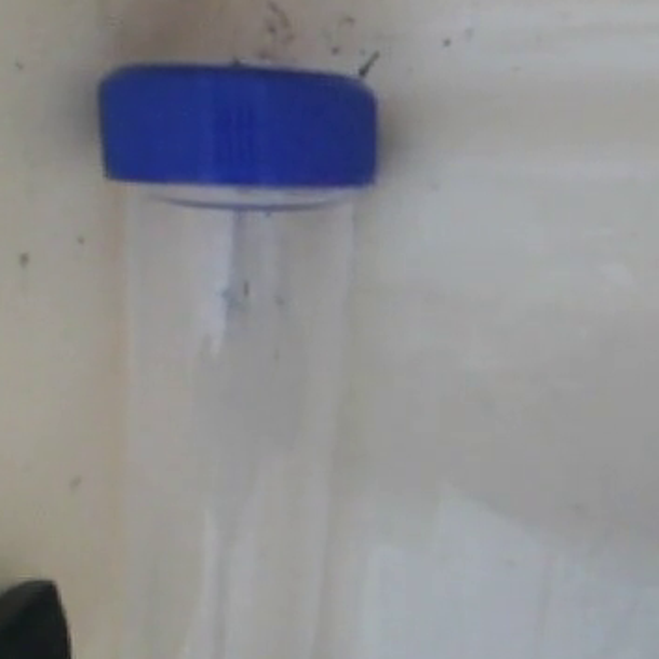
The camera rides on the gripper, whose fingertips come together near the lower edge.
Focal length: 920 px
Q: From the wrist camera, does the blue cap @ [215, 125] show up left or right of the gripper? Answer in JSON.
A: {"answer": "left"}
